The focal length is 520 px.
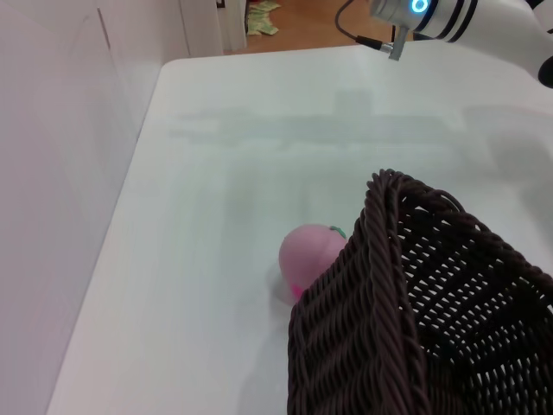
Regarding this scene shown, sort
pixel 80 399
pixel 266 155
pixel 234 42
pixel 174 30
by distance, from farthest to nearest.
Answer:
pixel 234 42, pixel 174 30, pixel 266 155, pixel 80 399

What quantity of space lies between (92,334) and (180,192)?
7.22 inches

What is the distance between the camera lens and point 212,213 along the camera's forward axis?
536mm

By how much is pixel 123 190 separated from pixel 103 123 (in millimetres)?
80

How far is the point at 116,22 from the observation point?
0.586 m

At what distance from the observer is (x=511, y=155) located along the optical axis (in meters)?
0.568

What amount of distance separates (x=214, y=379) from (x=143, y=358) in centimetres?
6.2

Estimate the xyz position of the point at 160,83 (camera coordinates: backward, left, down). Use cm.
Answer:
(-74.7, 15.6, -17.9)

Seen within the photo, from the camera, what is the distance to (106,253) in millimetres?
503

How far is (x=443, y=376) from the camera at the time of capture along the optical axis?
380mm

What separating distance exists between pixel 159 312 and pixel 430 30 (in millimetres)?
353

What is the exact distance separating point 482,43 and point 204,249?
325 millimetres

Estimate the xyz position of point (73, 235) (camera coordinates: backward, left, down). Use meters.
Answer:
(-0.446, 0.166, 0.022)

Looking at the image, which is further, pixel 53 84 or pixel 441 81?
pixel 441 81

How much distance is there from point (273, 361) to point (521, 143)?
37.5cm

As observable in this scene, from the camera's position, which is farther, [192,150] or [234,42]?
[234,42]

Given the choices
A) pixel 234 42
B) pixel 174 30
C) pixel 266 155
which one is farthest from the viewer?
pixel 234 42

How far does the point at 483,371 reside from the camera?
365 mm

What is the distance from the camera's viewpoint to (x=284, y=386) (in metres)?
0.387

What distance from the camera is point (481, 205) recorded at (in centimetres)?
51.4

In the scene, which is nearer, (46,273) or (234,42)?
(46,273)

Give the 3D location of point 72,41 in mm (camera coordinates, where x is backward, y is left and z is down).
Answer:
(-462, 173, -146)

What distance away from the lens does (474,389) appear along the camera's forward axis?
14.40 inches
